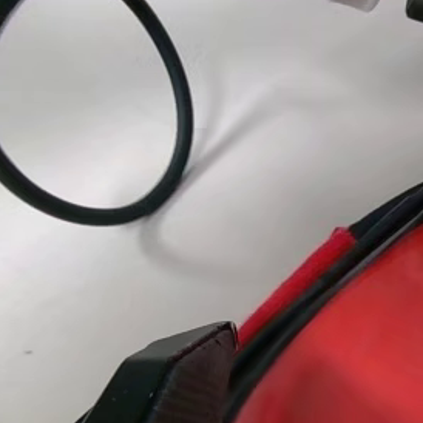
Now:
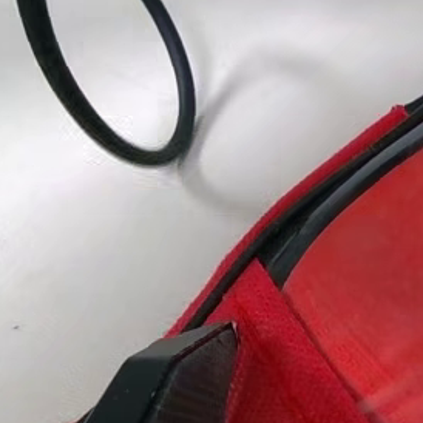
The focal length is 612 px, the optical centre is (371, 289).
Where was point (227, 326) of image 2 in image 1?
on the gripper
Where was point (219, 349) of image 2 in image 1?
on the gripper
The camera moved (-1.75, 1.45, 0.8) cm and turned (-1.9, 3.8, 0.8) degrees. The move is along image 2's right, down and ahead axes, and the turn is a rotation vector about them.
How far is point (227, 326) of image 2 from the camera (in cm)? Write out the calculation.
In image 1: it moves with the camera, so can't triangulate
Estimated depth ≈ 9.9 cm
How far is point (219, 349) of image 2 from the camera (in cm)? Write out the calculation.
In image 1: it moves with the camera, so can't triangulate
Estimated depth ≈ 9.3 cm
